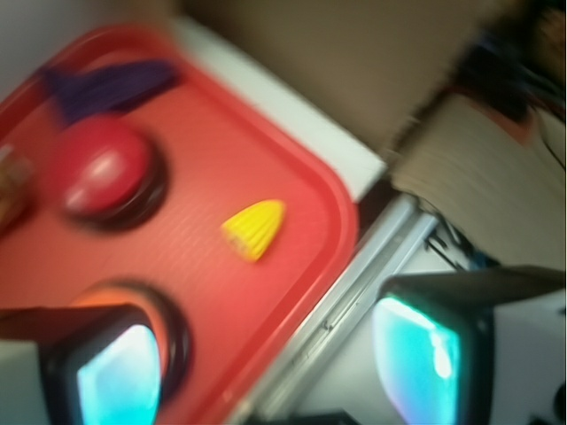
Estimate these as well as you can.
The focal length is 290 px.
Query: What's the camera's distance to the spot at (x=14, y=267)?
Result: about 7.7 inches
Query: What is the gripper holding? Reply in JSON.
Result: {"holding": null}
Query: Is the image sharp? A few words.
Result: No, it's rather blurry.
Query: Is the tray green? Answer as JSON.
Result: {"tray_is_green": false, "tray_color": "red"}
